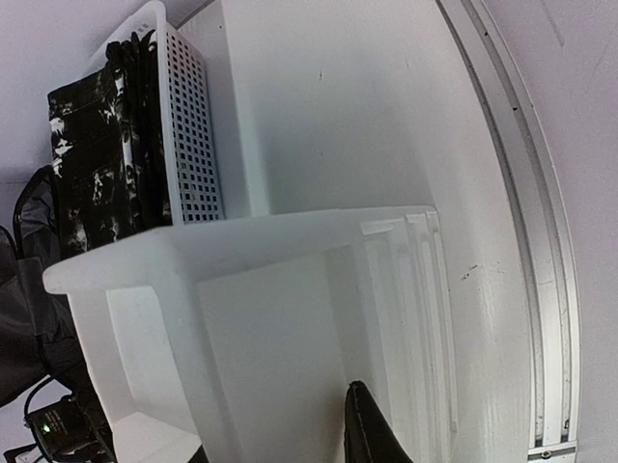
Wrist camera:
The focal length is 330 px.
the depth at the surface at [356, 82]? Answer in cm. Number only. 29.5
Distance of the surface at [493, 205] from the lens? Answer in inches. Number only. 9.6
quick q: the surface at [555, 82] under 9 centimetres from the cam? No.
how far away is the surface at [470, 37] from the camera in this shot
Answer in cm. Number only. 23.7
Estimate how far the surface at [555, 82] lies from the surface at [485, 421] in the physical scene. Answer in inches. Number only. 12.5
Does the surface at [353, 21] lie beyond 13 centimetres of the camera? Yes.
